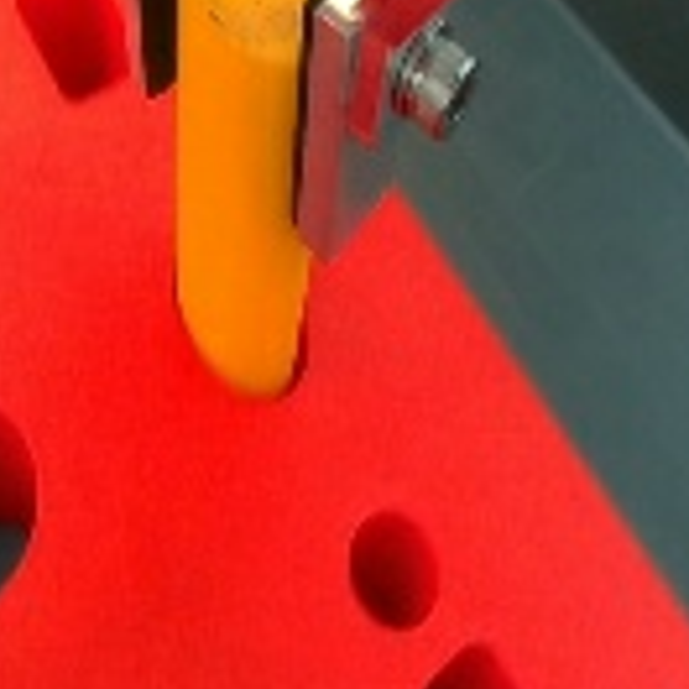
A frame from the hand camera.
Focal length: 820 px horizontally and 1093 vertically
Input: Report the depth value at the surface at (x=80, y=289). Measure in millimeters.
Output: around 173 millimeters
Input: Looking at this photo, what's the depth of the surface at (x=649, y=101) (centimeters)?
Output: around 31.6 centimeters
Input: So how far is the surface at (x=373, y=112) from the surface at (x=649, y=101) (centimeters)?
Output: around 23.2 centimeters
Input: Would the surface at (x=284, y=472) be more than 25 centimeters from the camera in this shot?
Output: no
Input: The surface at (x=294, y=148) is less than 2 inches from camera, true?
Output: no
